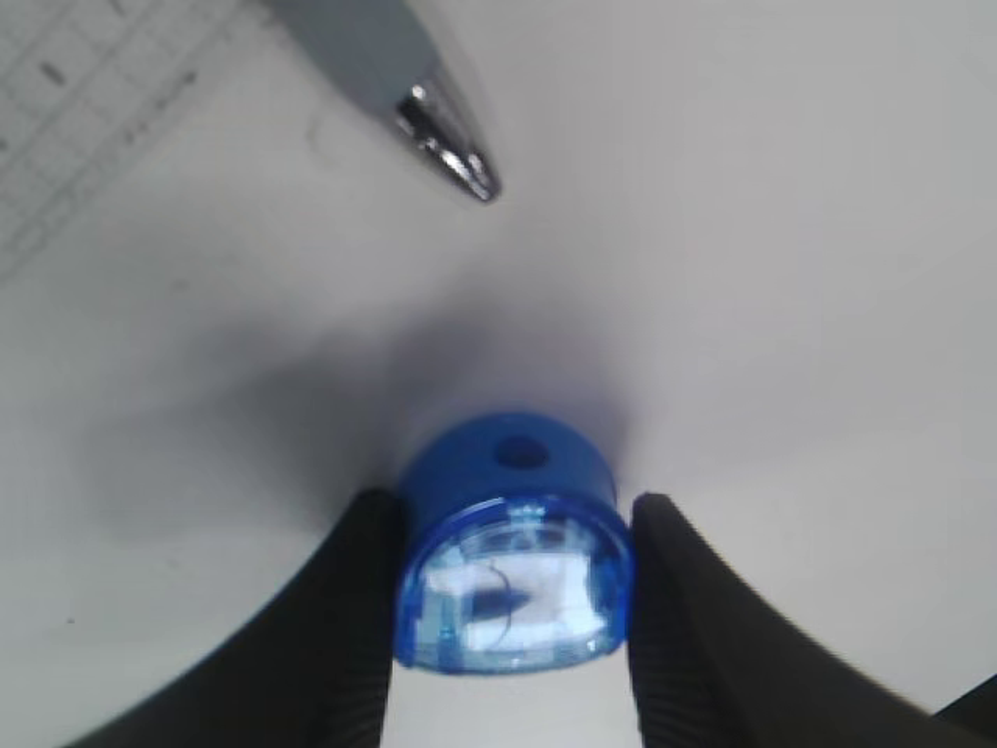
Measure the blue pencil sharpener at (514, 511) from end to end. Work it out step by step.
Real span: about 3.8 cm
Edge pixels: (514, 415), (514, 672)
Span in the image = 672 - 415 = 257 px
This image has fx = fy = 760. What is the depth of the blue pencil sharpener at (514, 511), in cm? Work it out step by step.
Depth = focal length * real span / span in the image = 760 * 3.8 / 257 = 11.2 cm
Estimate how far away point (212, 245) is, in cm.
9.0
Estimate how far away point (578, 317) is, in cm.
10.4
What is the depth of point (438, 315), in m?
0.100
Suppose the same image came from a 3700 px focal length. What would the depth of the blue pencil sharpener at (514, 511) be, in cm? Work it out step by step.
Depth = focal length * real span / span in the image = 3700 * 3.8 / 257 = 54.7 cm
